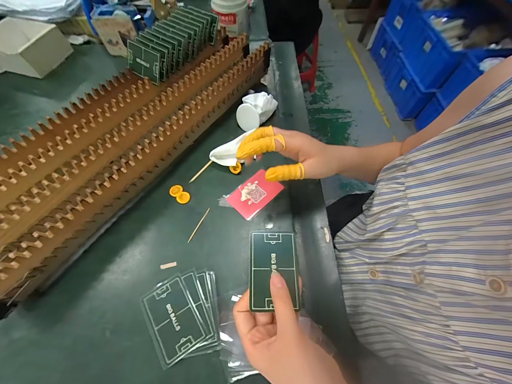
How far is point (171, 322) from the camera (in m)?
0.271
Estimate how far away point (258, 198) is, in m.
0.359
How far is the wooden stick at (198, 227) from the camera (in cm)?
34.0
